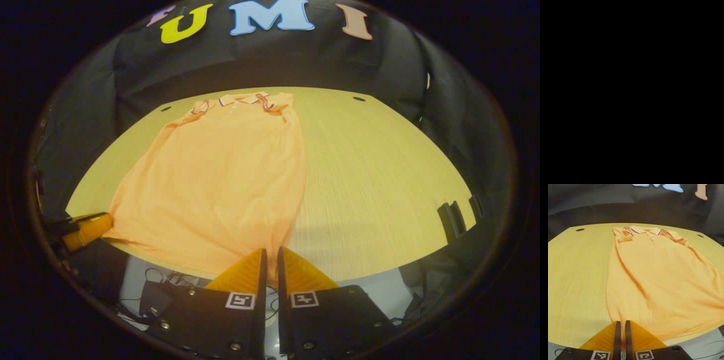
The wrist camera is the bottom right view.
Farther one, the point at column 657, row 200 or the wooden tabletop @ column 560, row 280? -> point at column 657, row 200
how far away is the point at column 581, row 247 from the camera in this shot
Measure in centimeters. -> 36.1
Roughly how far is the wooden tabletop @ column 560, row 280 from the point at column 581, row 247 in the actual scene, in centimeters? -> 20.6
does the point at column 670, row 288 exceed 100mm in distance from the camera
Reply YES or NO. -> YES
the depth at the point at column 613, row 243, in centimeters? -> 39.3
